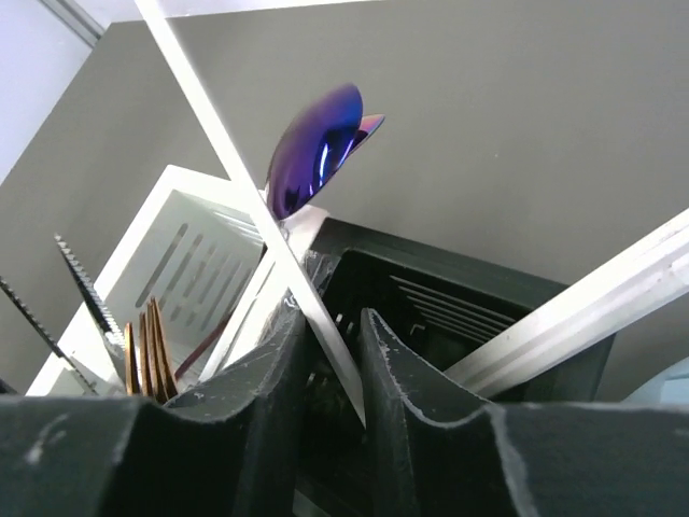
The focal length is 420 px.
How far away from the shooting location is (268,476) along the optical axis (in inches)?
2.72

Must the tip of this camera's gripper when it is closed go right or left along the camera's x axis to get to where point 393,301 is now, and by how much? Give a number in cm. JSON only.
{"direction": "right", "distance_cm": 2.6}

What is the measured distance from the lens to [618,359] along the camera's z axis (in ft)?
0.73

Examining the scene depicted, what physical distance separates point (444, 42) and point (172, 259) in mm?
290

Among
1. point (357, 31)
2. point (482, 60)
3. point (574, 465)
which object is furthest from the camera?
point (357, 31)

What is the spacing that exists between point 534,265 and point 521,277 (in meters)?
0.14

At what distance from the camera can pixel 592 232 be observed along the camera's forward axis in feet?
0.83

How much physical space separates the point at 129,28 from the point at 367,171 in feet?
1.67

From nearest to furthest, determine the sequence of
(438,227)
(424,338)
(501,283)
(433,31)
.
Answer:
1. (501,283)
2. (424,338)
3. (438,227)
4. (433,31)

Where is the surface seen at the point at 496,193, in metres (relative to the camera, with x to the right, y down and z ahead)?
(0.104, -0.047, 0.286)

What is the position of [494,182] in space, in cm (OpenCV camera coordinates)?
(10.4, -5.5, 29.0)

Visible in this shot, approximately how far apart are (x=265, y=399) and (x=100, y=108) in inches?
24.04

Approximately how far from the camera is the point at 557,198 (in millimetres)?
269

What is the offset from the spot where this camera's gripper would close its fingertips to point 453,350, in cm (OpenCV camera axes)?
(6.6, 3.1, 9.2)

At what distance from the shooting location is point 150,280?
0.22 metres

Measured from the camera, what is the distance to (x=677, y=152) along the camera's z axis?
251 millimetres

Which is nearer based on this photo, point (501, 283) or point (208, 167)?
point (501, 283)

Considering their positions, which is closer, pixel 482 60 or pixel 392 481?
pixel 392 481

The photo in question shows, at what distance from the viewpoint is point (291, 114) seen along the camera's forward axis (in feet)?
1.31

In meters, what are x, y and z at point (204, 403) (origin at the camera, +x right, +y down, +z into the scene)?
(-0.024, 0.024, 0.070)

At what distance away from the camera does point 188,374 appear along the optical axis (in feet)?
0.59

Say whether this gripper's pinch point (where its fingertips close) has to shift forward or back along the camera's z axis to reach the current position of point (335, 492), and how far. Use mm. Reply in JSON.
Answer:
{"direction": "back", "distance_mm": 18}

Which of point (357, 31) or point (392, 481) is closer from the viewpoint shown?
point (392, 481)

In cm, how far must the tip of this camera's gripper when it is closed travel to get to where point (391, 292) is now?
4.4

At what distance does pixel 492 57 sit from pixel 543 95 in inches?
2.30

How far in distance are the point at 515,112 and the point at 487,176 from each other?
56 mm

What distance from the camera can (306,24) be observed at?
44.6cm
